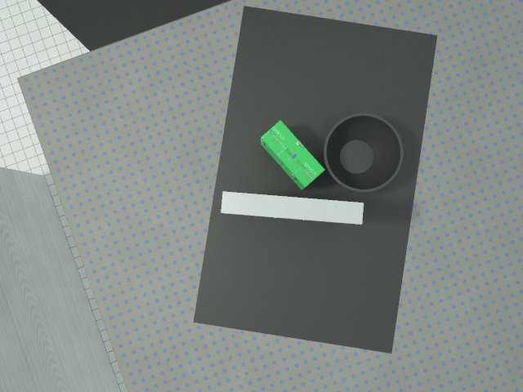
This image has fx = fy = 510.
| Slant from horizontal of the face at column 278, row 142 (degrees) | 0 deg |
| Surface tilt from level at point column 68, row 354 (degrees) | 90 deg |
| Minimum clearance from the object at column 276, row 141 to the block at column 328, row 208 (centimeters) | 1.6 cm |
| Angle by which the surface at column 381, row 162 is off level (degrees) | 50 deg |
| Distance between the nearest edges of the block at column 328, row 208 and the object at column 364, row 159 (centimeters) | 1.7 cm |
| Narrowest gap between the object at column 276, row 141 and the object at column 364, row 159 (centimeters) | 0.4 cm |
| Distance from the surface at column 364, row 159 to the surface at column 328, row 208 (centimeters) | 15.6 cm |
